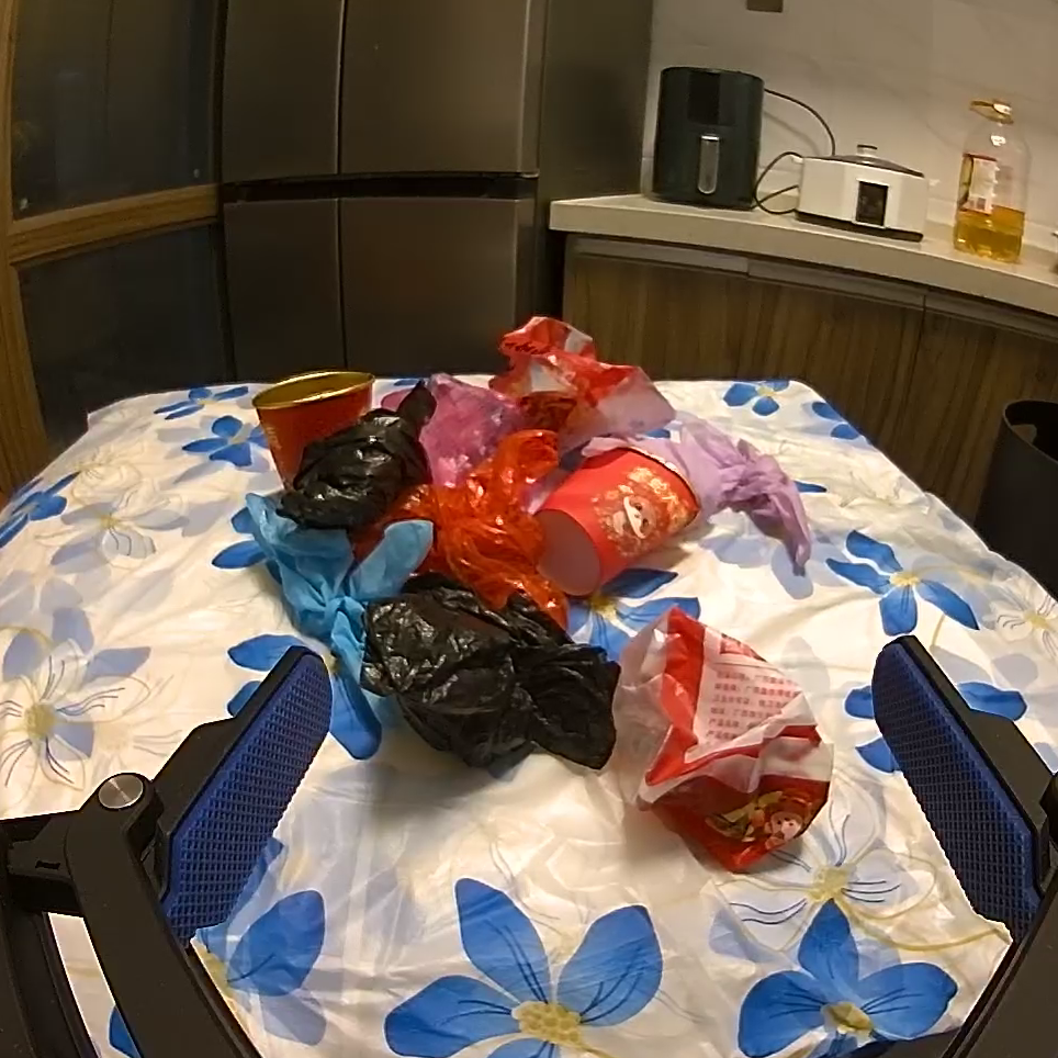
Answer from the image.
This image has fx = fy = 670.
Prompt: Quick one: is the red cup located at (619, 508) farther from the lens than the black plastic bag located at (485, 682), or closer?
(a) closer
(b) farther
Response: b

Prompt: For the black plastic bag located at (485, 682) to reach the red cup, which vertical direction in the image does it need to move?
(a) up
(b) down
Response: a

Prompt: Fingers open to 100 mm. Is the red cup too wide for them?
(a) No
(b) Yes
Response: a

